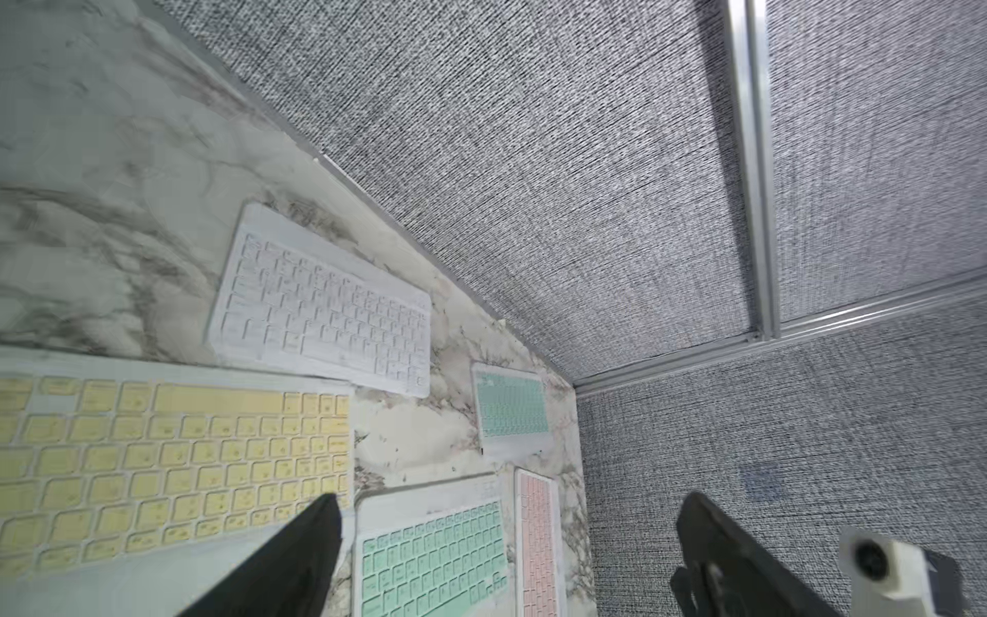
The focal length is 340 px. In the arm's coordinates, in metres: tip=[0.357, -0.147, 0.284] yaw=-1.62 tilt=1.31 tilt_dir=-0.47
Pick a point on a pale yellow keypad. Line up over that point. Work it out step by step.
Pale yellow keypad: pixel (135, 468)
Where the gripper would land: (144, 547)
Error right in the image ≈ -0.023 m
Error up in the image ≈ 0.040 m
Image right, in the arm's axes = (cos(yaw), sin(yaw)) = (cos(-1.62), sin(-1.62)) = (-0.049, -0.999)
Image up, in the arm's axes = (-sin(yaw), cos(yaw)) = (0.999, -0.049)
Move = error right * image right + error up * image up = -0.023 * (-0.049, -0.999) + 0.040 * (0.999, -0.049) = (0.041, 0.021) m
Target = tip + move = (0.357, -0.147) + (0.041, 0.021) = (0.398, -0.126) m
Length of the move = sqrt(0.041^2 + 0.021^2) = 0.046 m
Already lined up (within 0.02 m)? 0.046 >= 0.02, so no
